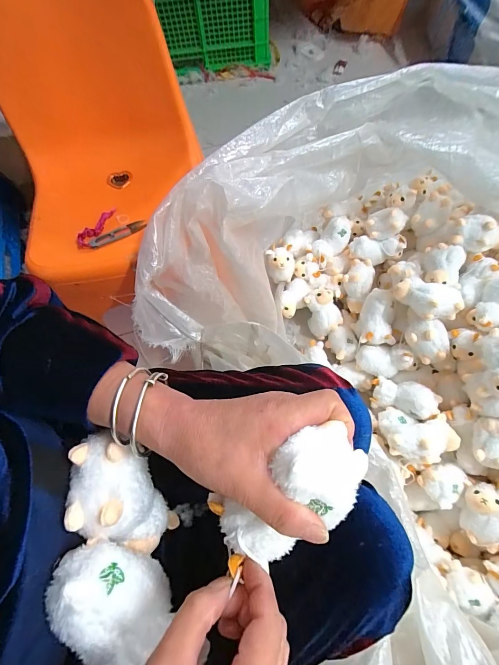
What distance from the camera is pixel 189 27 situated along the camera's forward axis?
1.03m

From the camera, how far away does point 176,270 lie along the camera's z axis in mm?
528

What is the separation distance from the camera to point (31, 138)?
620 millimetres

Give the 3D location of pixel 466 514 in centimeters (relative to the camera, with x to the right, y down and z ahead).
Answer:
(38.1, 31.7, 56.9)

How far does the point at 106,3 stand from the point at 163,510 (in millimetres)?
666

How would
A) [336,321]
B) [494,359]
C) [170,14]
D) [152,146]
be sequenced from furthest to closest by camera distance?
[170,14] → [336,321] → [152,146] → [494,359]

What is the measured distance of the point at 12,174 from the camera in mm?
807

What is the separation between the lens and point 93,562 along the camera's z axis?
24.4 cm

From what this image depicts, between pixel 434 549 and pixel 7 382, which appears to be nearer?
pixel 7 382

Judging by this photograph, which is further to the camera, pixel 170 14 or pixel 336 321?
pixel 170 14

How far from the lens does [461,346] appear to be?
0.62 meters

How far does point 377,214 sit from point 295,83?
0.82 m

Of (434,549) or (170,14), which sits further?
(170,14)

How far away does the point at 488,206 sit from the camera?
62.8 centimetres

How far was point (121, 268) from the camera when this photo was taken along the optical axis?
1.789 feet

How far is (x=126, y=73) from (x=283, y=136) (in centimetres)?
28.4

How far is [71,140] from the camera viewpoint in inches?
25.07

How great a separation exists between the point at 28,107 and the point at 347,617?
86.0 cm

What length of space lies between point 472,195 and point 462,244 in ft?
0.31

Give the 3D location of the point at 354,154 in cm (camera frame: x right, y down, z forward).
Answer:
(18.5, -31.3, 56.3)

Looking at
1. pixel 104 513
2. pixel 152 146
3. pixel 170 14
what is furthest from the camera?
pixel 170 14

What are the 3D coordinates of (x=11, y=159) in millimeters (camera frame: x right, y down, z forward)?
(-563, -412, 773)

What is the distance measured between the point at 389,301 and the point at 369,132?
0.33m
